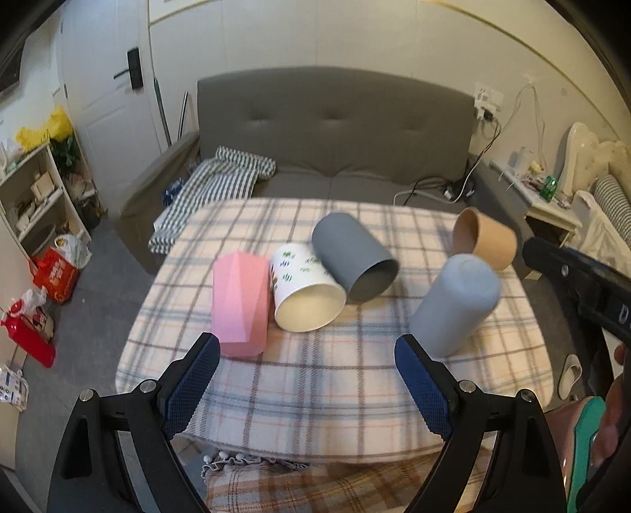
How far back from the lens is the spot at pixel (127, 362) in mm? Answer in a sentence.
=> Its depth is about 217mm.
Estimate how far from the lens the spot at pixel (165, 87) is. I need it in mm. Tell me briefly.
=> 766mm or so.
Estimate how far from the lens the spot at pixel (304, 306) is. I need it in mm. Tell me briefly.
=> About 254mm from the camera.
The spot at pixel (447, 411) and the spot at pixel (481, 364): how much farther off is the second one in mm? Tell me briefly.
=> About 159mm further away.
